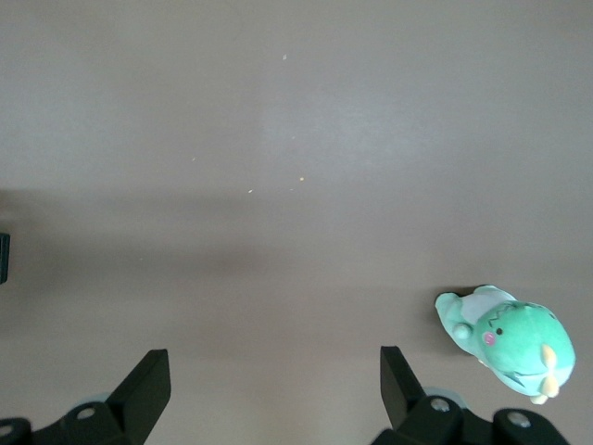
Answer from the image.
1. Does the point at (456, 317) sit beyond the 10 inches mark from the camera?
[A] No [B] Yes
[B]
2. How far off is the point at (94, 191) from whoever took this picture?
[A] 22 inches [B] 88 inches [C] 34 inches [D] 55 inches
[A]
3. What's the as-the-crow-flies distance from the point at (537, 184) to the point at (254, 319)?
[A] 20 inches [B] 30 inches
[A]
4. If you measured straight from the point at (208, 417) to the point at (94, 191) with a ruler, what would you get?
[A] 17 inches [B] 29 inches [C] 5 inches [D] 10 inches
[A]
5. Any idea how far the point at (456, 317) is from the point at (54, 136)?
[A] 200 inches [B] 51 inches [C] 26 inches [D] 101 inches
[C]
